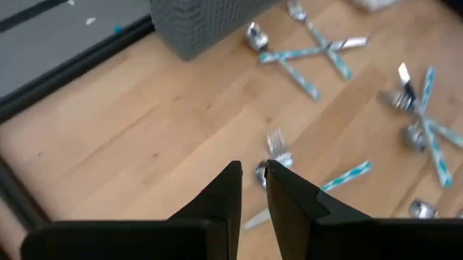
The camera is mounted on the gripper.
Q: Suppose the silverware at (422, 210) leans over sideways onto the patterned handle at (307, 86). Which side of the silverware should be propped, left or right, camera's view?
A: left
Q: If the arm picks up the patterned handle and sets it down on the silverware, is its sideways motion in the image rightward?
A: yes
